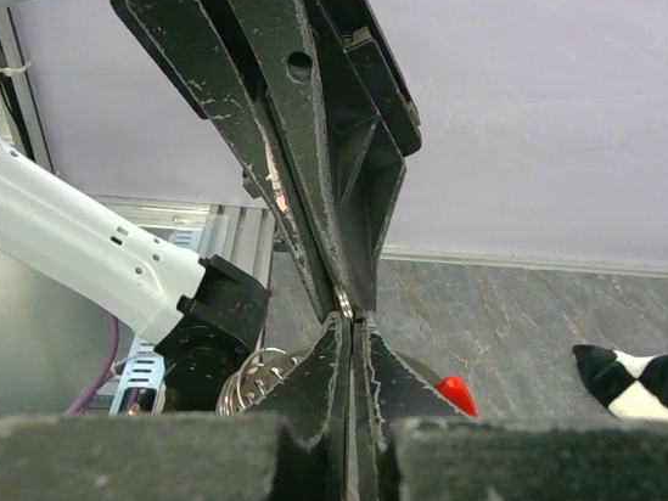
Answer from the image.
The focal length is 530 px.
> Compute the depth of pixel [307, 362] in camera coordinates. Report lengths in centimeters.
Estimated at 10.4 centimeters.
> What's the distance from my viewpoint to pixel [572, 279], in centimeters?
Somewhere near 69.6 centimeters.
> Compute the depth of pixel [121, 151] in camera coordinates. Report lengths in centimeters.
The camera is 68.0 centimeters from pixel [121, 151].
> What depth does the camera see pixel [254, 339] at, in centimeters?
Roughly 41.1 centimeters from the viewpoint.
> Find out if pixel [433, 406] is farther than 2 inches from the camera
Yep.
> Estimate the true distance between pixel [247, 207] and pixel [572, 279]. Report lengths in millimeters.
roughly 454 millimeters
